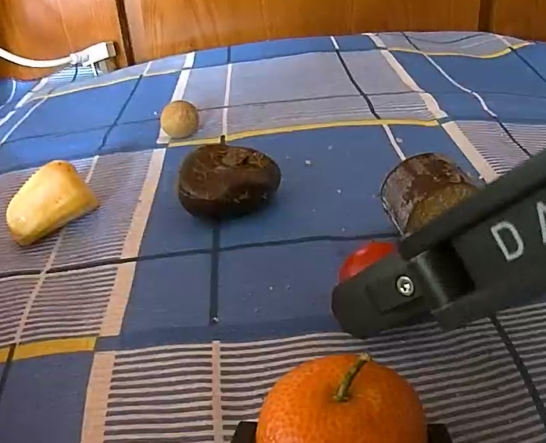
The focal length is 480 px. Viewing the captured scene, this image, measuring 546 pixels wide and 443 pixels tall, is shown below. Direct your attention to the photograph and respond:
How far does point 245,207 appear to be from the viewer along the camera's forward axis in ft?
0.684

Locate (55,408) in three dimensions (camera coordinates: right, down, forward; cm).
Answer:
(-7.1, 5.5, 13.2)

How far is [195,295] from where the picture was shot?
0.171 meters

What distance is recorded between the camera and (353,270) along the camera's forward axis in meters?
0.149

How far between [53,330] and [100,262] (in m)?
0.040

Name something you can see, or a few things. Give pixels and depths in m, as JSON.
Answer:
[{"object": "orange tangerine", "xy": [341, 437], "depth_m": 0.083}]

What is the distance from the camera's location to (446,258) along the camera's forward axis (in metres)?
0.068

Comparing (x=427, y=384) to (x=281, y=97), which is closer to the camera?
(x=427, y=384)

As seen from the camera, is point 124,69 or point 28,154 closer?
point 28,154

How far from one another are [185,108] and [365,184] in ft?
0.404

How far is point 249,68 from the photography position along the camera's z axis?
391 millimetres

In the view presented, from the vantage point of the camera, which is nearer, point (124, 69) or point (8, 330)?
point (8, 330)

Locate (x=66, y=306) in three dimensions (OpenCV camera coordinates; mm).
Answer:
(-81, 30, 172)

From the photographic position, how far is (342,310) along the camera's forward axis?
14.3 cm

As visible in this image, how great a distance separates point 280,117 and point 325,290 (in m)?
0.160

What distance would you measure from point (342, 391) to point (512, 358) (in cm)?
7.4

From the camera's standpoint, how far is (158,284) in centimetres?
17.8

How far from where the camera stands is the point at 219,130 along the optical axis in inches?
11.46
